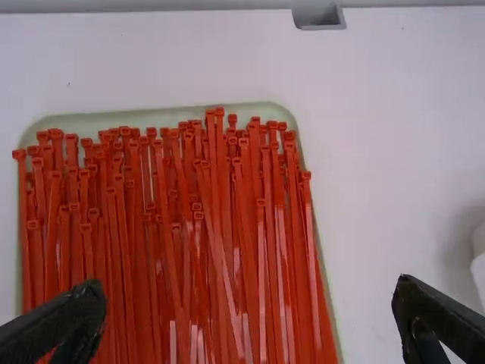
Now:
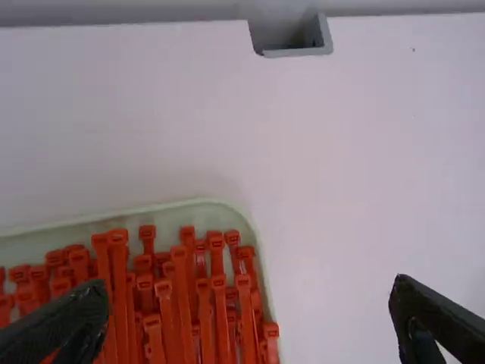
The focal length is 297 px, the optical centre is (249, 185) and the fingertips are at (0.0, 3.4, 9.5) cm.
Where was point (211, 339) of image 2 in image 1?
[269, 178]
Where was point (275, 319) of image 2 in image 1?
[308, 170]
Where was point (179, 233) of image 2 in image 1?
[251, 120]
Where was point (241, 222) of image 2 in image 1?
[288, 118]
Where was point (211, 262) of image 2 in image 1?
[270, 137]
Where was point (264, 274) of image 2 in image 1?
[302, 146]
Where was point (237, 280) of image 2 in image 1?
[285, 145]
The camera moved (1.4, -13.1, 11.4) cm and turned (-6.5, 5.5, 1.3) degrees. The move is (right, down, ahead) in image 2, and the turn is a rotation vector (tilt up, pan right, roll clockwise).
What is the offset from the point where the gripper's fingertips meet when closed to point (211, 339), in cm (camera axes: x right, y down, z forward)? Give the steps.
Match in image 1: (269, 178)
Lens distortion: small
Without the rotation = (269, 178) rotated by (6.5, -5.5, -1.3) degrees = (240, 144)
Shift in y = 144 − 339 = -195 px
Pixels from centre = 144 − 185 = -41 px
Depth = (focal length × move down − pixels from centre × move ahead) ÷ shift = (297 × (-13.1) − (-41) × 11.4) ÷ (-195) = (-3890.7 − (-467.4)) ÷ (-195) = -3423.3 ÷ (-195) = 17.6 cm
Right of the camera = (x − centre x) × depth ÷ focal length = (211 − 249) × 17.6 ÷ 297 = -2.3 cm
Down from the camera = (y − centre y) × depth ÷ focal length = (339 − 185) × 17.6 ÷ 297 = 9.1 cm
Offset = (right, down, depth) − fingertips = (-2.3, 9.1, 17.6) − (0.0, 3.4, 9.5) = (-2.3, 5.7, 8.1) cm
If I closed now, would that point be between the fingertips? no
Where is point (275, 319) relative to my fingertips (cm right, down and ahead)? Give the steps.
Match in image 1: (308, 170)
Lens distortion: small
Without the rotation = (308, 170) rotated by (6.5, -5.5, -1.3) degrees = (279, 135)
Shift in y = 135 − 319 = -184 px
Pixels from centre = 135 − 185 = -50 px
Depth = (focal length × move down − pixels from centre × move ahead) ÷ shift = (297 × (-13.1) − (-50) × 11.4) ÷ (-184) = (-3890.7 − (-570)) ÷ (-184) = -3320.7 ÷ (-184) = 18.0 cm
Right of the camera = (x − centre x) × depth ÷ focal length = (275 − 249) × 18.0 ÷ 297 = 1.6 cm
Down from the camera = (y − centre y) × depth ÷ focal length = (319 − 185) × 18.0 ÷ 297 = 8.1 cm
Offset = (right, down, depth) − fingertips = (1.6, 8.1, 18.0) − (0.0, 3.4, 9.5) = (1.6, 4.7, 8.5) cm
If I closed now, would that point be between the fingertips? no
